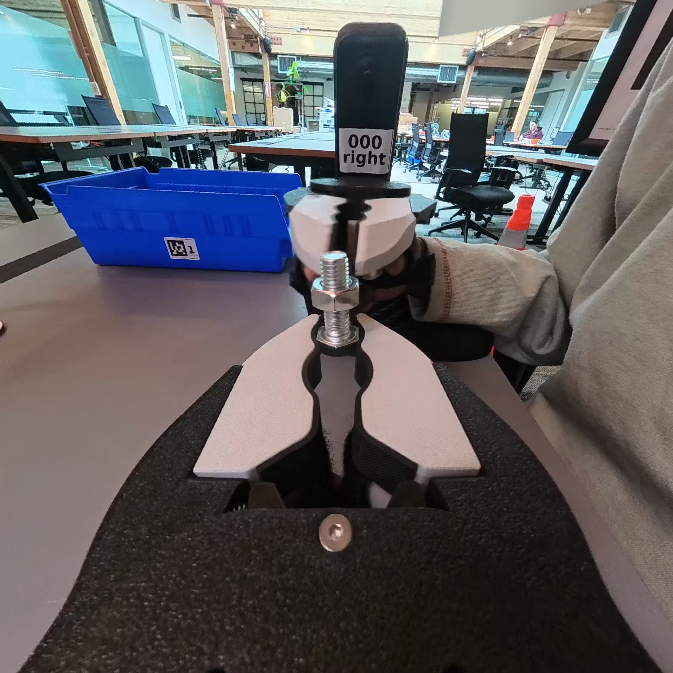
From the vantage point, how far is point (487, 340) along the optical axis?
266 mm

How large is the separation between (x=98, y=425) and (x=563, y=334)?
400 mm

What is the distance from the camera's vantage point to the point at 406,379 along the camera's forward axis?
89mm

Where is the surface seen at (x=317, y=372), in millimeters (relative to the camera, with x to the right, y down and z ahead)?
(-7, 13, 106)

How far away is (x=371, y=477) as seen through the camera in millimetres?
75

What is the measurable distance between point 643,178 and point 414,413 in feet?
0.887

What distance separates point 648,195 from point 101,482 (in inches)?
15.31

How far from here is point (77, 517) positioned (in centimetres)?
14.8

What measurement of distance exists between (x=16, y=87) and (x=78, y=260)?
5.791 m

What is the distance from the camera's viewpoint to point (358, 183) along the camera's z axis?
198 mm

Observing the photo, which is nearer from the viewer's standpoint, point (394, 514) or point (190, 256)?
point (394, 514)

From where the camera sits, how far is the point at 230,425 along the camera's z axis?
7.5cm

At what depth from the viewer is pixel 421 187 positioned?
480.6 centimetres

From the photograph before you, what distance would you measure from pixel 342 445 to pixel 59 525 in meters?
0.154

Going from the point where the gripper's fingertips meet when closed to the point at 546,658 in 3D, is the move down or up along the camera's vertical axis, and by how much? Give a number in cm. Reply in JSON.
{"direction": "down", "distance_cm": 5.1}

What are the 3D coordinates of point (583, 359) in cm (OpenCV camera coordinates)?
(18.3, 1.7, 20.9)

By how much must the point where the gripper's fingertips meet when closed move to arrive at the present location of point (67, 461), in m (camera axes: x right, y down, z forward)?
(-0.164, 0.085, 0.027)

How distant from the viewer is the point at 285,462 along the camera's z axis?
67 mm

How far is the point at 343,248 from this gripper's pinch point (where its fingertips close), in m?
0.040

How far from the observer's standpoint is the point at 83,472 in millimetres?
166

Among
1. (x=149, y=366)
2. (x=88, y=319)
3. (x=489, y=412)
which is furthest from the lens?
(x=88, y=319)

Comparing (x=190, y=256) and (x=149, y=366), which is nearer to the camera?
(x=149, y=366)

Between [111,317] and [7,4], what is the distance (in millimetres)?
6341

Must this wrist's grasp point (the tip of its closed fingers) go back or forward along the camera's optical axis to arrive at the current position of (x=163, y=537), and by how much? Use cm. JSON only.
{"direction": "back", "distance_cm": 9.1}

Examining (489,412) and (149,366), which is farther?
(149,366)

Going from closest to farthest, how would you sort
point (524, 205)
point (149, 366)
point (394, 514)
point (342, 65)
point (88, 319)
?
point (394, 514)
point (342, 65)
point (149, 366)
point (88, 319)
point (524, 205)

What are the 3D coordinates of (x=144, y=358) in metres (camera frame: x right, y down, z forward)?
(-0.170, 0.019, 0.250)
